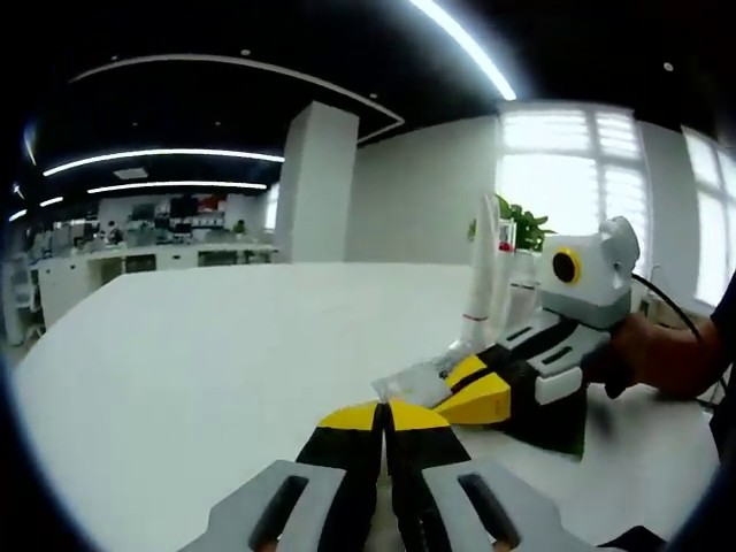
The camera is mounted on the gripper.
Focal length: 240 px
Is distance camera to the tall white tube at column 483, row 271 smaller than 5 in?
No
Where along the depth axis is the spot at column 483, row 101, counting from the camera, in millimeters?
2059 mm
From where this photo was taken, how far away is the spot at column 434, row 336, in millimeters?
305 mm
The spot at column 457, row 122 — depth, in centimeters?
244.6 cm
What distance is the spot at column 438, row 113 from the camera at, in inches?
100.8 in
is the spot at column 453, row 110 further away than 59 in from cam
Yes
